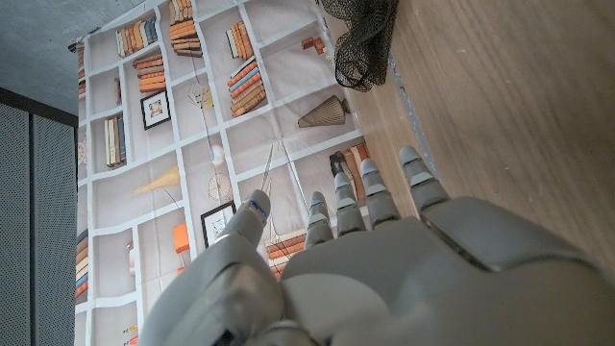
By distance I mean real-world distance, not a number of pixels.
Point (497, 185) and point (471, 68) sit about 8.0 cm from each other.
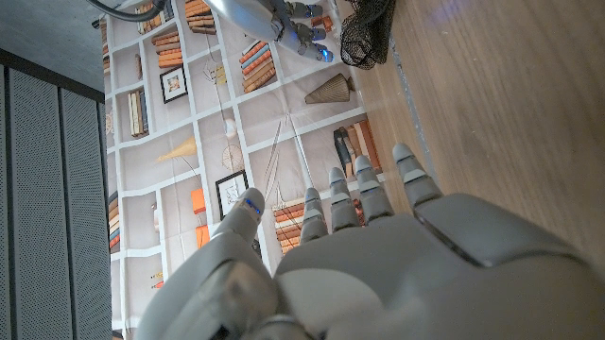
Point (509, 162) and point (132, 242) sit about 83.9 cm from each other.
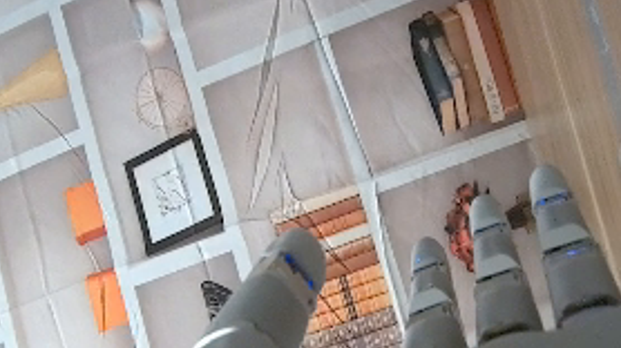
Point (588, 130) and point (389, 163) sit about 24.5 cm from each other.
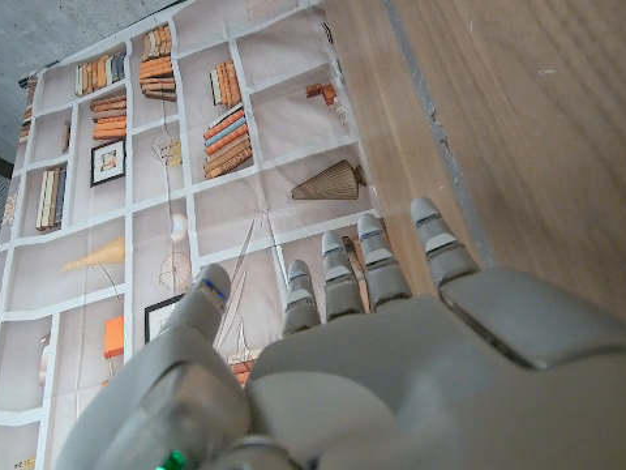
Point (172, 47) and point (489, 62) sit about 81.8 cm from each other.
